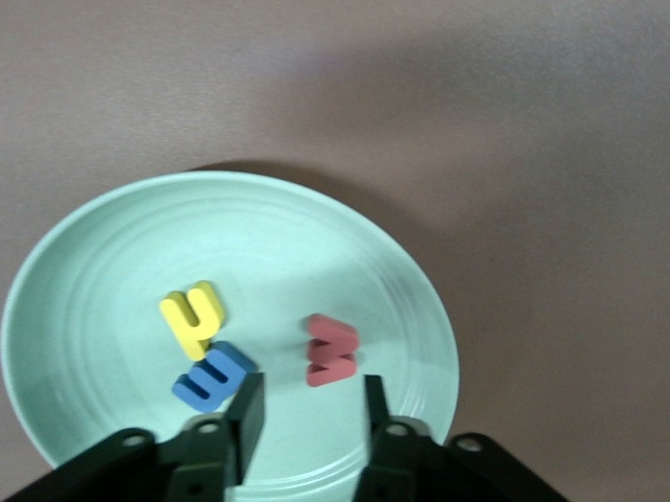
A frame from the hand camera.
- the spot at (335, 215) depth (from camera): 159 millimeters.
- foreground pick, the spot at (415, 179) vs the spot at (516, 331): The spot at (415, 179).
- the spot at (552, 435) z-depth: 225 millimeters.
- Euclidean distance the blue e-like letter at (213, 377) to the spot at (71, 70): 144 millimeters.
- the blue e-like letter at (213, 377) distance from viewpoint: 197 millimeters.
- distance from camera to the spot at (71, 70): 158 millimeters.
